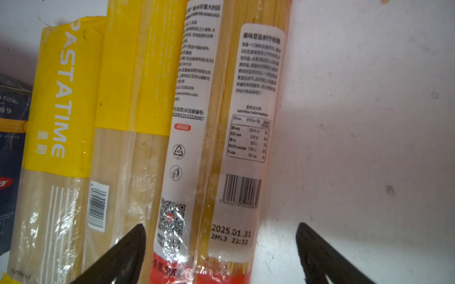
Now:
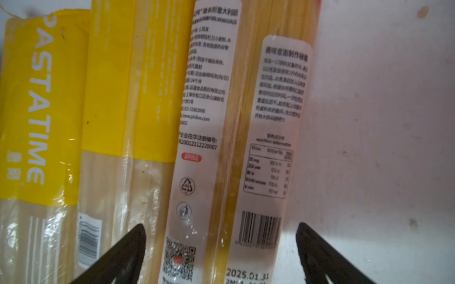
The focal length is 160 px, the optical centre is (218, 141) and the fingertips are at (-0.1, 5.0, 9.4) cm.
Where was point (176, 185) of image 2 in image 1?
[170, 151]
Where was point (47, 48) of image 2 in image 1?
[72, 46]
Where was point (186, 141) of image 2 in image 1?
[178, 114]
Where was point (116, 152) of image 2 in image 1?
[122, 127]
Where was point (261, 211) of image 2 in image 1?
[242, 174]
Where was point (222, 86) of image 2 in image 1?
[208, 67]
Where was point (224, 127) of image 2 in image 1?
[210, 101]
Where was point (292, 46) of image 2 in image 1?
[266, 31]
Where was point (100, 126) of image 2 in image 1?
[110, 106]
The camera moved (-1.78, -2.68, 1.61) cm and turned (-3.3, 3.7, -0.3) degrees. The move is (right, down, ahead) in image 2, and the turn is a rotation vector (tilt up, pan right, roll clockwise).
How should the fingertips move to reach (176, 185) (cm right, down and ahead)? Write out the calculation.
Same point in image 1: (170, 151)
Lens distortion: small
Corrected for the turn = (170, 151) rotated by (3.3, -3.7, 0.3) degrees = (159, 142)
Disparity in y = 142 − 185 = -43 px
Pixels from centre = 142 − 141 = 1 px
Depth = (focal length × move down − pixels from centre × move ahead) ÷ disparity = (160 × (-2.68) − 1 × 1.61) ÷ (-43) = (-428.8 − 1.61) ÷ (-43) = -430.41 ÷ (-43) = 10.0 cm
Right of the camera ≈ -2.6 cm
Down from the camera ≈ 2.6 cm
From the fingertips = (right, down, depth) − fingertips = (-2.6, 2.6, 10.0) − (-0.1, 5.0, 9.4) = (-2.5, -2.4, 0.6) cm
Between the fingers? no
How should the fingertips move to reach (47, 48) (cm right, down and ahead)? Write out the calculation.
Same point in image 1: (72, 46)
Lens distortion: small, but non-square pixels can throw off triangulation
Estimated depth ≈ 12.1 cm
Right of the camera ≈ -12.9 cm
Down from the camera ≈ -6.7 cm
From the fingertips = (right, down, depth) − fingertips = (-12.9, -6.7, 12.1) − (-0.1, 5.0, 9.4) = (-12.8, -11.7, 2.7) cm
Between the fingers? no
